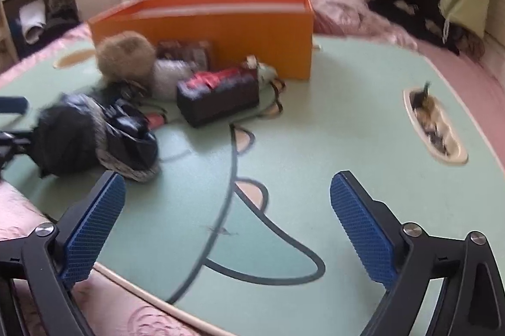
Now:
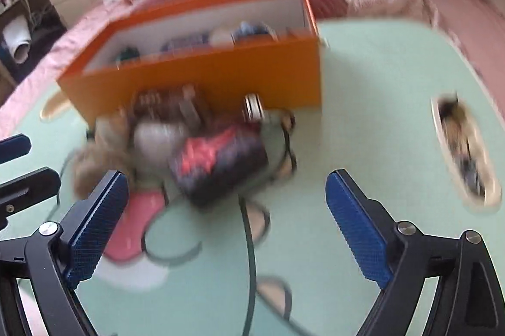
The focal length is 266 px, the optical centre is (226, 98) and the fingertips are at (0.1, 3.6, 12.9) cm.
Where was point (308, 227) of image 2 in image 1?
[288, 149]
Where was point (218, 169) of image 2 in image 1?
[219, 89]
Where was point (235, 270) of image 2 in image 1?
[218, 170]
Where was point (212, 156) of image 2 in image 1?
[216, 80]
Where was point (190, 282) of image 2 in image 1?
[175, 175]
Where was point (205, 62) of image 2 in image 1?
[219, 22]
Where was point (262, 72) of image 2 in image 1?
[264, 39]
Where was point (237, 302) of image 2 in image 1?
[215, 193]
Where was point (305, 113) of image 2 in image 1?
[294, 83]
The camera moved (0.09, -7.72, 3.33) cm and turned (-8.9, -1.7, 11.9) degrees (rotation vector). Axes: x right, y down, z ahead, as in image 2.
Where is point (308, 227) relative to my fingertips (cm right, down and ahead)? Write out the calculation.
Same point in image 1: (288, 149)
Lens distortion: too large to triangulate
Estimated depth ≈ 13.5 cm
Right of the camera ≈ 4.7 cm
Down from the camera ≈ 7.4 cm
From the fingertips = (right, down, depth) - fingertips = (4.7, 7.4, 13.5) - (0.1, 3.6, 12.9) = (4.6, 3.8, 0.6) cm
Between the fingers? no
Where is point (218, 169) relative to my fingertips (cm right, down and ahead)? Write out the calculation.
Same point in image 1: (219, 89)
Lens distortion: small
With the camera's turn undone = (219, 89) rotated by (8.9, 1.7, -11.9) degrees = (221, 48)
Parallax in y = 48 - 169 = -121 px
Pixels from centre = 48 - 98 = -50 px
Depth = (focal length × move down - pixels from centre × move ahead) / parallax = (266 × (-7.72) - (-50) × 3.33) / (-121) = (-2053.52 - (-166.5)) / (-121) = -1887.02 / (-121) = 15.6 cm
Right of the camera ≈ -0.5 cm
Down from the camera ≈ 4.3 cm
From the fingertips = (right, down, depth) - fingertips = (-0.5, 4.3, 15.6) - (0.1, 3.6, 12.9) = (-0.6, 0.7, 2.7) cm
Between the fingers? no
